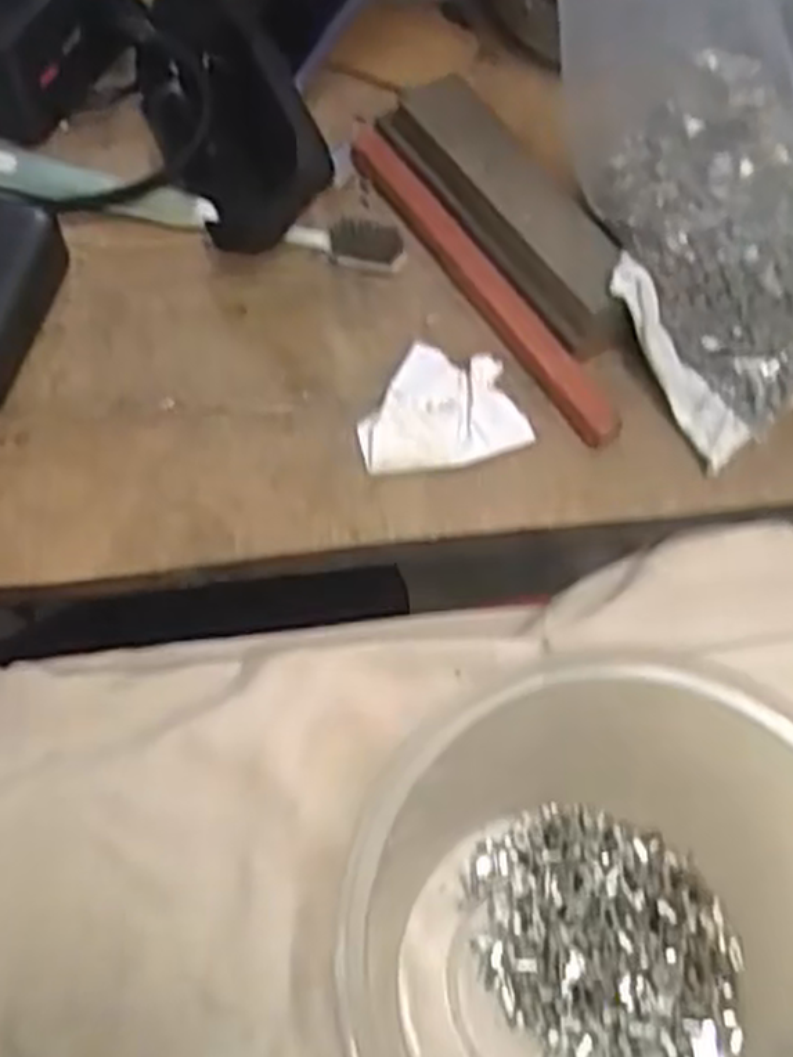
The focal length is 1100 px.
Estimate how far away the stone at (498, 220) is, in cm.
38.0
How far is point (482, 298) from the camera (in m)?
0.373
